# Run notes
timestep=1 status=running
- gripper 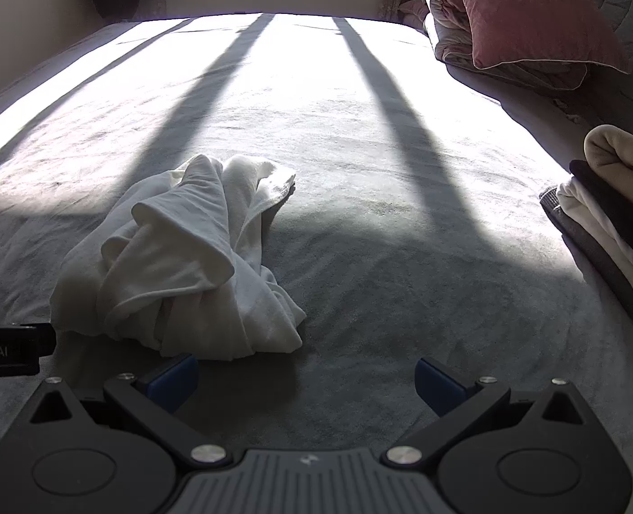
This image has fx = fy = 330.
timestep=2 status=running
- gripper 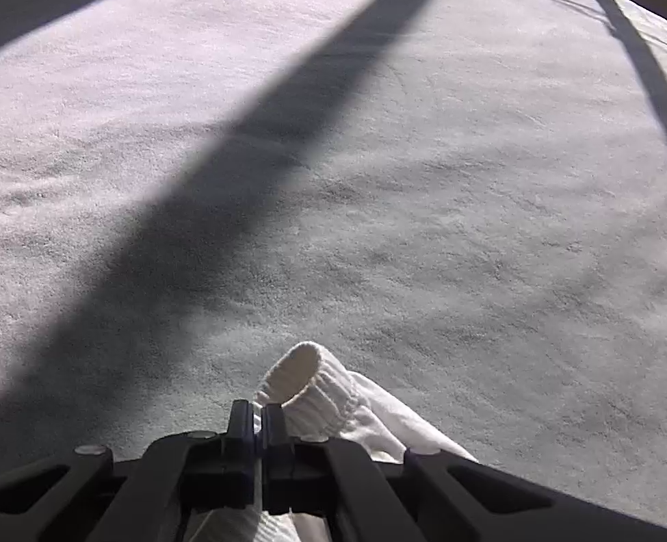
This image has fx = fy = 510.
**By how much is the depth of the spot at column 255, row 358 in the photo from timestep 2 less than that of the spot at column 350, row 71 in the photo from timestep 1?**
0.363 metres

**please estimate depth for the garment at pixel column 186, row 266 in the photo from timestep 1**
0.164 metres

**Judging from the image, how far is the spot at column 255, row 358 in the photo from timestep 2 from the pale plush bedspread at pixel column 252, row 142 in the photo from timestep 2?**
0.142 metres

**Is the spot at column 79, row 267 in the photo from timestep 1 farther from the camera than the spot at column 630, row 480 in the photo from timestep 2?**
Nope

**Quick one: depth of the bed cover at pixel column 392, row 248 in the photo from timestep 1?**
0.250 metres

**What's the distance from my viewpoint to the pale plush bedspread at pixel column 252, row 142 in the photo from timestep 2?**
0.284 metres

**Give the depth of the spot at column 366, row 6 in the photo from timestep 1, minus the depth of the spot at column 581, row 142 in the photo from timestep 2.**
1.428 metres

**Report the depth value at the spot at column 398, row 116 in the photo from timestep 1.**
0.425 metres

